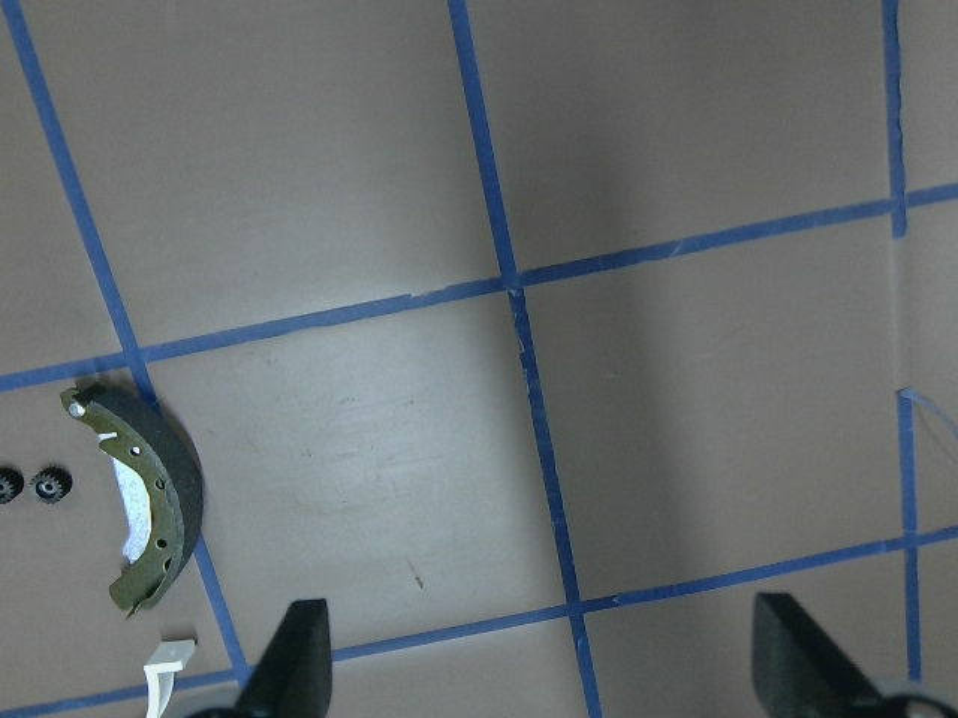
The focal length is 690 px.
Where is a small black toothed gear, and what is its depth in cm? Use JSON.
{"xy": [51, 485], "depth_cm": 44.7}
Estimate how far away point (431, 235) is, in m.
0.419
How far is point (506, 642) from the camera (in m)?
0.495
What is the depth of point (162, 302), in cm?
42.4
